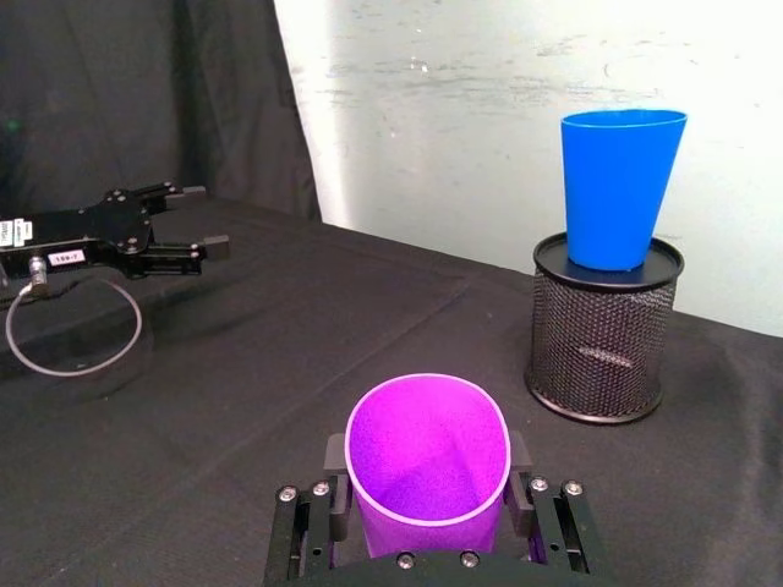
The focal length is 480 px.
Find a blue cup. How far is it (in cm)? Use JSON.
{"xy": [618, 152], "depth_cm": 23.4}
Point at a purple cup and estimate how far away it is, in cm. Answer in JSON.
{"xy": [428, 446], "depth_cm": 17.1}
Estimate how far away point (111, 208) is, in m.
0.375
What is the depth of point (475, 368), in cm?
36.1
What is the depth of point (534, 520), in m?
0.134
